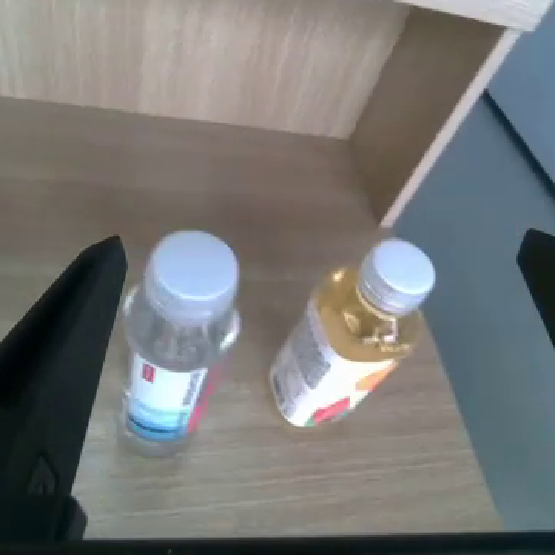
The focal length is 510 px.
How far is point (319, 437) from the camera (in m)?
0.40
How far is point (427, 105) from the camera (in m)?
0.48
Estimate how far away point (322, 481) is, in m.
0.38
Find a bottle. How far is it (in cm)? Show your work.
Location: (355, 333)
Edges: (311, 296), (391, 369)
Span in pixels = √((391 - 311)² + (369 - 296)²) = 108 px
True span ≈ 6.6 cm
Depth = focal length · true span / span in pixels = 510 · 6.6 / 108 = 31.2 cm
